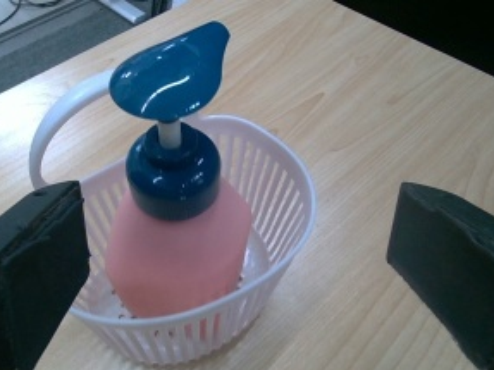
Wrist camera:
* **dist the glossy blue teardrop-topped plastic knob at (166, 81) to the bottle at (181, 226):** 6 cm
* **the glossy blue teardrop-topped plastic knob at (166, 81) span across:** 4 cm
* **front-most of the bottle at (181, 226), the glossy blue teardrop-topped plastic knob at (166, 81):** the glossy blue teardrop-topped plastic knob
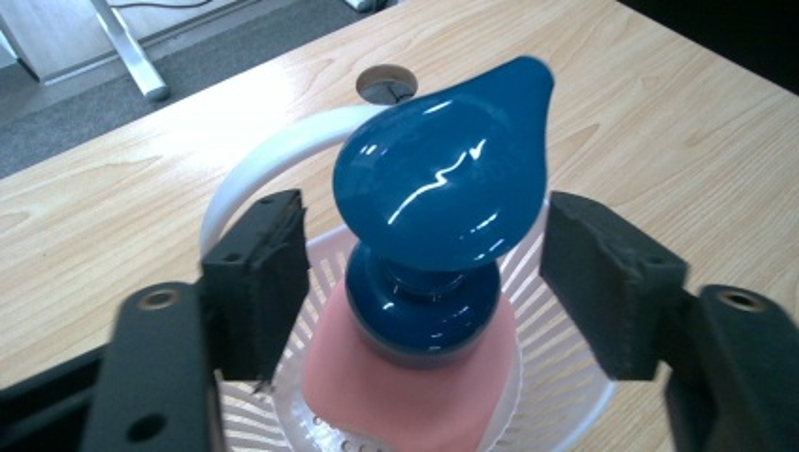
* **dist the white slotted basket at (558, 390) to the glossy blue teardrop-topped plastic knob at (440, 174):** 13 cm
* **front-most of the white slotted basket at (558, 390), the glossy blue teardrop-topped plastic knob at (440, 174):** the glossy blue teardrop-topped plastic knob
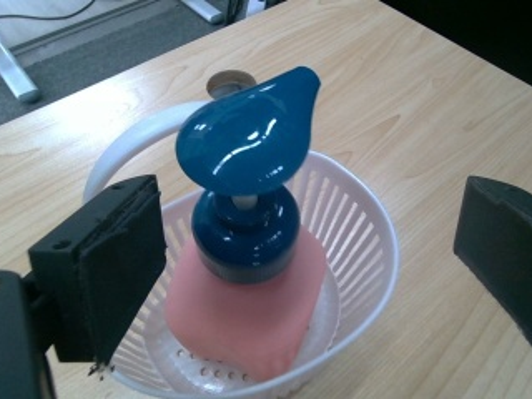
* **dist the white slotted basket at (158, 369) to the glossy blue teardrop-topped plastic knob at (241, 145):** 17 cm
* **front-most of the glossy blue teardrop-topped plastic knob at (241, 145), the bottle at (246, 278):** the glossy blue teardrop-topped plastic knob
